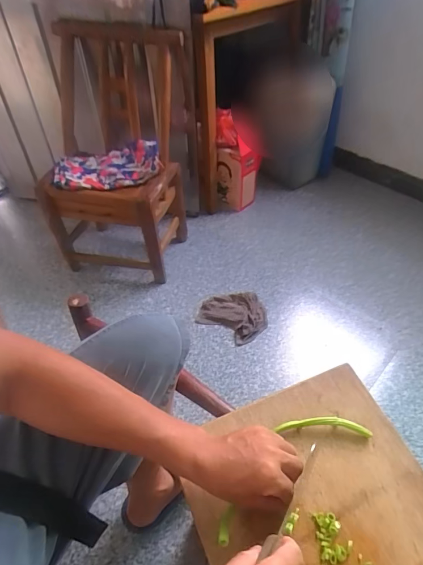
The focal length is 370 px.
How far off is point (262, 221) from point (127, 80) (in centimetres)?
66.0

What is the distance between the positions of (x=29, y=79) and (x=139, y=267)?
64.9cm

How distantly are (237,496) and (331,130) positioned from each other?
5.318 feet

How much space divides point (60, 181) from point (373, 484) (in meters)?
0.989

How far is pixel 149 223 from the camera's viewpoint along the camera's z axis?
1064 millimetres

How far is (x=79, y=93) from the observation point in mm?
1211

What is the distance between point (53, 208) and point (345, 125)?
3.951 feet

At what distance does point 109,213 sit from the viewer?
3.526 ft

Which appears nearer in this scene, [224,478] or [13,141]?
[224,478]

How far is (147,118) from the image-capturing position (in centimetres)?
135.4

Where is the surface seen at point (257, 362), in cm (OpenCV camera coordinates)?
(13.1, 22.8, 102.8)

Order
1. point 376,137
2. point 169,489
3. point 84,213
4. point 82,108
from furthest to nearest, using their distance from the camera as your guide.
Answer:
point 376,137 > point 82,108 > point 84,213 > point 169,489

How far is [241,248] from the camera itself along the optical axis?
4.421ft

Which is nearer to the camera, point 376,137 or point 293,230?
point 293,230

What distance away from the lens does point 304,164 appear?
166.2cm

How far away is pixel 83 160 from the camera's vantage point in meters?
1.114

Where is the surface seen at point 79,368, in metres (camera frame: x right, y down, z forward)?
(-0.136, 0.090, 0.386)

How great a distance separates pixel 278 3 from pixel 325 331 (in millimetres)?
1061

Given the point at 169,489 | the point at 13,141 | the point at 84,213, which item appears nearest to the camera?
the point at 169,489

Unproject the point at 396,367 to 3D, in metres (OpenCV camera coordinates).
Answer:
(0.532, 0.243, 1.016)

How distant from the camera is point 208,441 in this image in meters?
0.411

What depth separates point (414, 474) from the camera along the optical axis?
0.451 meters
